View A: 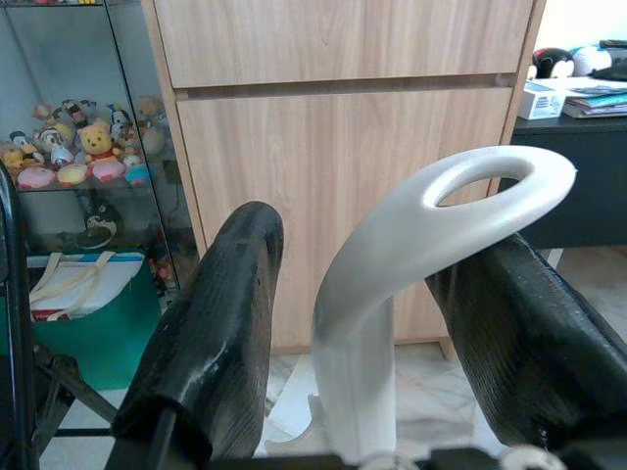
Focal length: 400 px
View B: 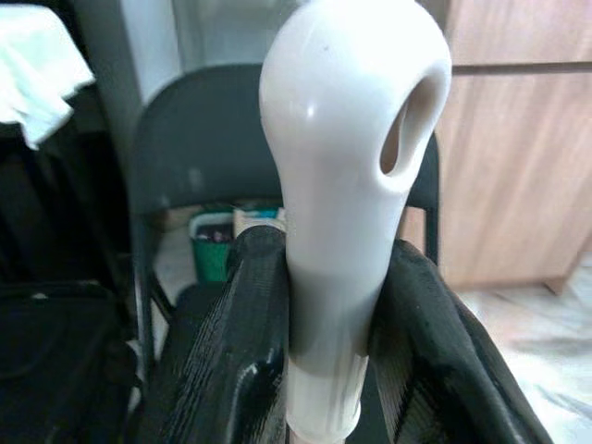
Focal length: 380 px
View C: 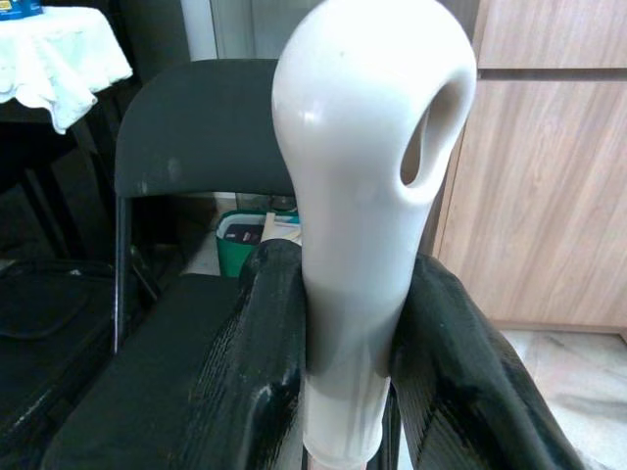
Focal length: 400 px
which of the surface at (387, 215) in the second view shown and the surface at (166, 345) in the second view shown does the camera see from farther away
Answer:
the surface at (166, 345) in the second view shown
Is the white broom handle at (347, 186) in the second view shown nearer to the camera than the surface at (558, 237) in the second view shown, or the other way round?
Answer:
the white broom handle at (347, 186) in the second view shown
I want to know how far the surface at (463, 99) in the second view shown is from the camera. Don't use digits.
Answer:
seventy-eight centimetres
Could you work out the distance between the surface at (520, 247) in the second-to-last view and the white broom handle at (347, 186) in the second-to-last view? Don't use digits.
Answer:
one hundred fifteen centimetres
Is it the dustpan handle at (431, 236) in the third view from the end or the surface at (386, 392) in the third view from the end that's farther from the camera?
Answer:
the surface at (386, 392) in the third view from the end
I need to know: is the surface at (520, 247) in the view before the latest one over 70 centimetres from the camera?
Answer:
yes
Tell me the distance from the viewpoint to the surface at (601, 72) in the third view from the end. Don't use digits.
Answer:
one hundred nine centimetres
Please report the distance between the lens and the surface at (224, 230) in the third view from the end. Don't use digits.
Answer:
eight centimetres
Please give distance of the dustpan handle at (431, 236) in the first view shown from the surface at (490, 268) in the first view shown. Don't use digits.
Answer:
one centimetre
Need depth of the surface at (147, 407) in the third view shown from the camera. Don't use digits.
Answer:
fifty-one centimetres
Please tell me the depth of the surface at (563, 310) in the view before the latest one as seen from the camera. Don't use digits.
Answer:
one hundred thirteen centimetres
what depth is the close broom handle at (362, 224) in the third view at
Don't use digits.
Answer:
six centimetres
